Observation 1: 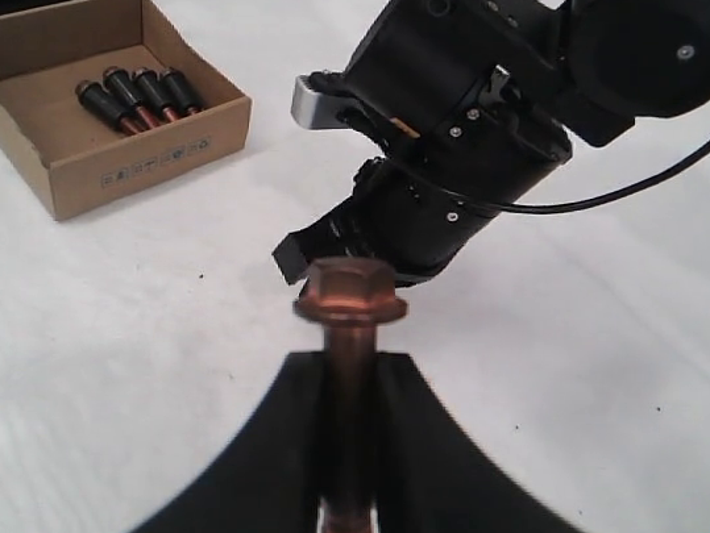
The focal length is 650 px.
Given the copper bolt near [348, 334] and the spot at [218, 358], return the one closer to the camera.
the copper bolt near [348, 334]
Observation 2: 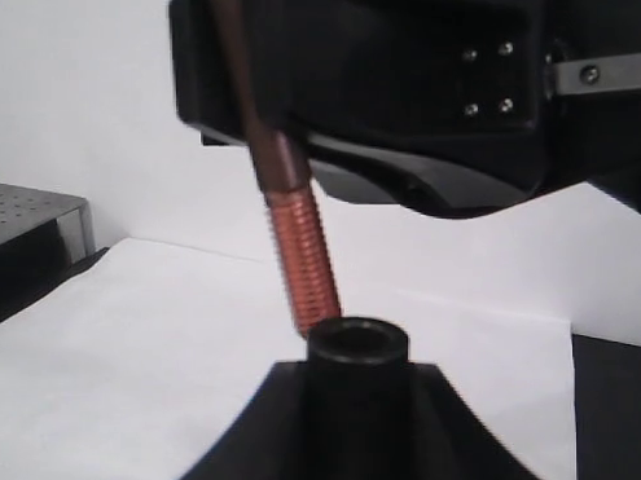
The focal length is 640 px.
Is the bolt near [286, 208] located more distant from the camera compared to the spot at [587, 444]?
no
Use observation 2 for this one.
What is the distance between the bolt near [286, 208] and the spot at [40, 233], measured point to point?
roughly 724 millimetres
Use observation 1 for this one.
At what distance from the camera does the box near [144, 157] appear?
roughly 433 millimetres
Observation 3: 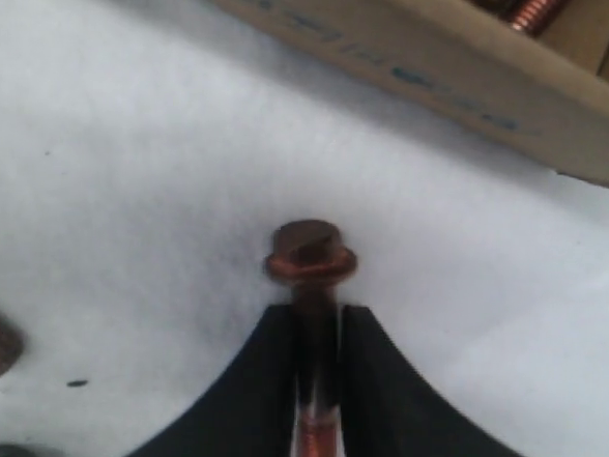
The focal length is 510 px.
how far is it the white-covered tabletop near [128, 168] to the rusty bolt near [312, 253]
roughly 40 millimetres
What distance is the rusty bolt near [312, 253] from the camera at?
roughly 104 millimetres
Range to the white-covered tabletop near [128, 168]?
roughly 103 millimetres
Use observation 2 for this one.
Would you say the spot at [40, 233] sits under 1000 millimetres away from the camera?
yes
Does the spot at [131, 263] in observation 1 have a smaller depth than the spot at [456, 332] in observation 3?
no
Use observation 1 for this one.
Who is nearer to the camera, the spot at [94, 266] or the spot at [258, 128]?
the spot at [94, 266]
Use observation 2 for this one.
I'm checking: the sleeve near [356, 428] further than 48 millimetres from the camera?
yes
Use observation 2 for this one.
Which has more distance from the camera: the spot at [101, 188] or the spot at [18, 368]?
the spot at [101, 188]
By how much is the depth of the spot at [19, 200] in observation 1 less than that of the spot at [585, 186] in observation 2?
184 millimetres
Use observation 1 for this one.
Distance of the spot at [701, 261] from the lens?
roughly 559 millimetres
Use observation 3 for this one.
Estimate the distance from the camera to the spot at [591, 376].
roughly 156 millimetres
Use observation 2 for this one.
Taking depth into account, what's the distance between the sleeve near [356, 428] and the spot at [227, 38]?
roughly 71 millimetres
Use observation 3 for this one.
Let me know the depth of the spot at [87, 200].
roughly 102 millimetres
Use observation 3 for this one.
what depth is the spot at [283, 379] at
roughly 90 millimetres
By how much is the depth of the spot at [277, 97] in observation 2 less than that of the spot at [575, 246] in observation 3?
30 millimetres
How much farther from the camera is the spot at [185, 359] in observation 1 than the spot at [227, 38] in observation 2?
283 millimetres
